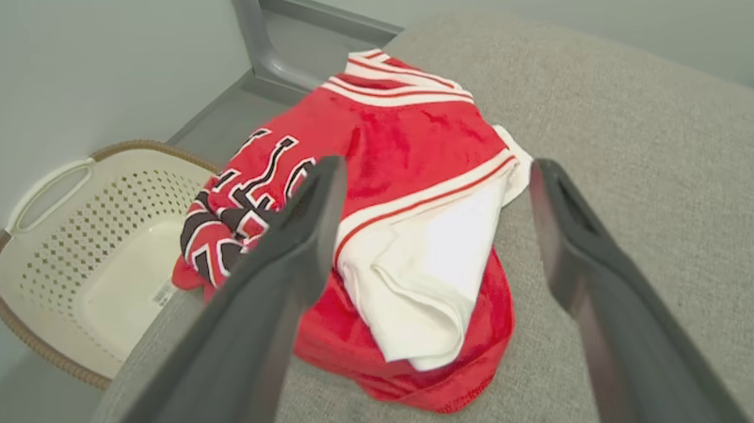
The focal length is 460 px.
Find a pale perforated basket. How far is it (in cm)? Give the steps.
Position in the image: (121, 201)
Opposite edges: (24, 196), (164, 285)
Apparent size = √((164 - 24)² + (285 - 196)²) = 166 px
Actual size ≈ 19.8 cm
Distance = focal length · actual size / apparent size = 460 · 19.8 / 166 = 54.9 cm
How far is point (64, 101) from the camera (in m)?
0.497
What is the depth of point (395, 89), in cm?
34.0
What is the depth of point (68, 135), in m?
0.516
